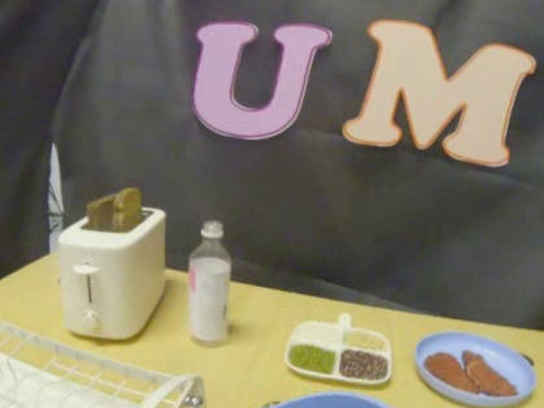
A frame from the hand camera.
How much farther than the small bottle at (x=210, y=283) is the spot at (x=414, y=31) from the camera? Roughly is fine.
Answer:
21 cm
How much farther than the white toaster at (x=112, y=269) is the spot at (x=244, y=166) from the camera? Roughly is fine.
Answer:
36 cm
How much farther than the spot at (x=165, y=407) is the spot at (x=534, y=253) from the camera? Roughly is fine.
Answer:
30 cm
How much farther than the spot at (x=180, y=357) is the spot at (x=227, y=4) from the camera? Roughly is fine.
Answer:
33 cm
Estimate the distance that separates the small bottle at (x=210, y=283) and the spot at (x=534, y=253). Roughly is fine.
Answer:
63 cm
camera to the spot at (x=135, y=404) distance pls
Roughly is fine.
Answer:
45 cm
What's the distance between the white toaster at (x=112, y=269) and the spot at (x=165, y=407)? Roughly is fine.
Answer:
22 cm
